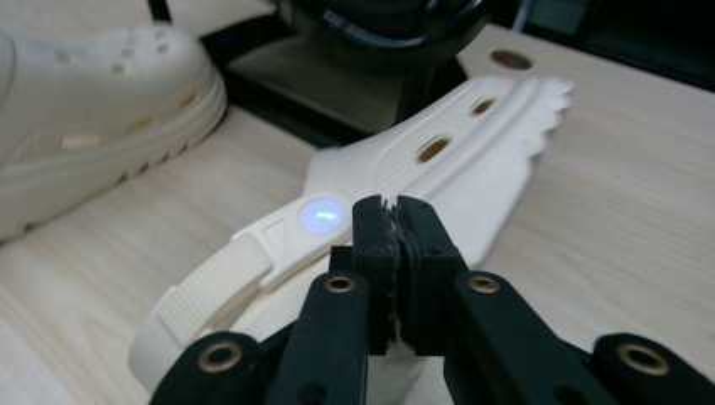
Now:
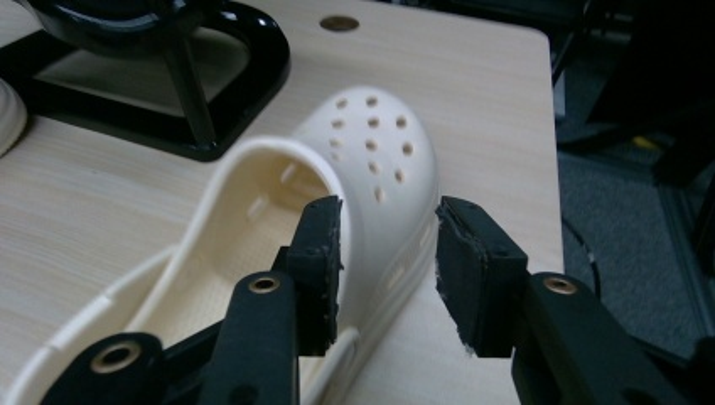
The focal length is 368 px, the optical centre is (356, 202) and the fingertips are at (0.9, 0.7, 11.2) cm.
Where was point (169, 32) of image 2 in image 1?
[427, 56]
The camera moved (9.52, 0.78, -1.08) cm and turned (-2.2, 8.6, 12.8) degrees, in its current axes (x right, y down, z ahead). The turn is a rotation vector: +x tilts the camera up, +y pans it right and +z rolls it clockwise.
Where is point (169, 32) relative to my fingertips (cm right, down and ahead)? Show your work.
In image 1: (427, 56)
Lens distortion: small
Without the rotation = (427, 56) rotated by (2.2, -8.6, -12.8) degrees = (336, 35)
Shift in x = 336 − 169 = 167 px
Pixels from centre = 336 − 356 = -20 px
Depth = (focal length × move right − pixels from centre × move ahead) / shift = (368 × 9.52 − (-20) × (-1.08)) / 167 = (3503.36 − 21.6) / 167 = 3481.76 / 167 = 20.8 cm
Right of the camera ≈ -10.7 cm
Down from the camera ≈ -9.7 cm
Offset = (right, down, depth) − fingertips = (-10.7, -9.7, 20.8) − (0.9, 0.7, 11.2) = (-11.6, -10.4, 9.6) cm
Is that point where the fingertips would close? no
